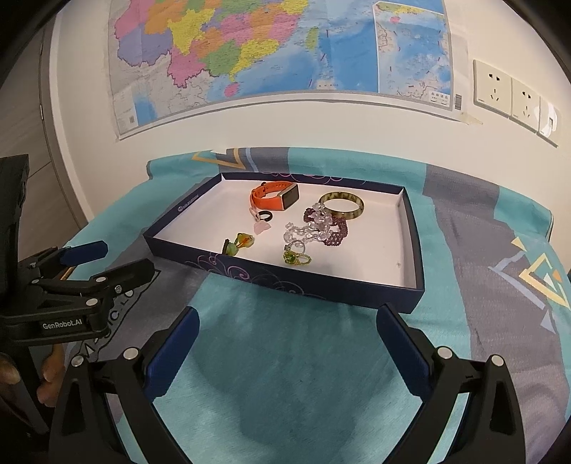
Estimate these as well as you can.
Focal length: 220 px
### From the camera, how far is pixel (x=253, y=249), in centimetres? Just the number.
23.4

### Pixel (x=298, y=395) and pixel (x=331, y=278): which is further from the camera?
pixel (x=331, y=278)

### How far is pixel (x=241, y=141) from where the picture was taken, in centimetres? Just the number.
41.5

